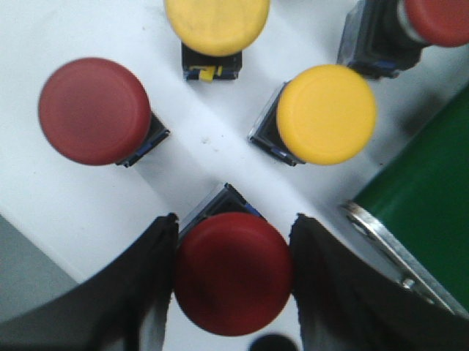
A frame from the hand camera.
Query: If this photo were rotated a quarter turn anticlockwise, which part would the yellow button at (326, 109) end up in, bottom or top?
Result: top
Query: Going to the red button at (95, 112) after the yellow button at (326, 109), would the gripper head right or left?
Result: left
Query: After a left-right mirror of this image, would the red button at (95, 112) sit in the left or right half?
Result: right
